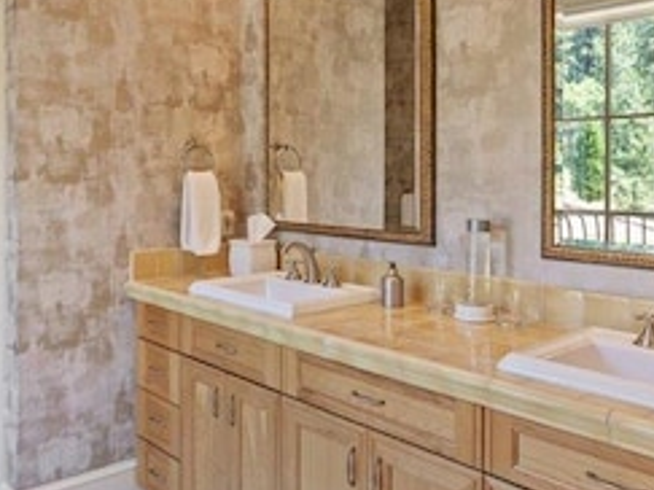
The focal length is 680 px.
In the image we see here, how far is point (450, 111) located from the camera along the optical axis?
7.40 ft

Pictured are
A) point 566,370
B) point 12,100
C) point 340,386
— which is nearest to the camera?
point 566,370

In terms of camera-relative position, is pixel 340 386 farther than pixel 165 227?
No

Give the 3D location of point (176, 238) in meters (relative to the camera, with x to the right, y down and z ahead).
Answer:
(-0.65, -0.04, 2.78)

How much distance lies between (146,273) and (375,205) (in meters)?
0.95

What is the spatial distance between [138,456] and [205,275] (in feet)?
2.46

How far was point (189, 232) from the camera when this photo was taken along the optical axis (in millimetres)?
2702

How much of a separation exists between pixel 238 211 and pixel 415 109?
1018mm

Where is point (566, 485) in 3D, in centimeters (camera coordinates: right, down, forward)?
(46, 47, 151)

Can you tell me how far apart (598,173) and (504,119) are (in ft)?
1.04

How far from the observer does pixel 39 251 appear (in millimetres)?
2375

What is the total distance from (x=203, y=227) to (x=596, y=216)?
1431 mm

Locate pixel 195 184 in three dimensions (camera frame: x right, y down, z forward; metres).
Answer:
(-0.55, -0.25, 2.68)

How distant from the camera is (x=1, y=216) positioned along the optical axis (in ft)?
7.80

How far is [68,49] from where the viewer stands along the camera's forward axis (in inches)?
93.0

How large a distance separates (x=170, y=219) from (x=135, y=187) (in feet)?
0.70

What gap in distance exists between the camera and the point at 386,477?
182cm

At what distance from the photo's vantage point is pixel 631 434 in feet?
4.50

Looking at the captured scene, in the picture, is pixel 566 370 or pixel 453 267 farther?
pixel 453 267

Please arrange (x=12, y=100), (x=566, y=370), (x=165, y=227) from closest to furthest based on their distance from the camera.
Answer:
(x=566, y=370) < (x=12, y=100) < (x=165, y=227)

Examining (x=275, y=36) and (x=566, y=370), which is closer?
(x=566, y=370)

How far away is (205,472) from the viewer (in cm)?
238

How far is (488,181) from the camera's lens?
219 cm
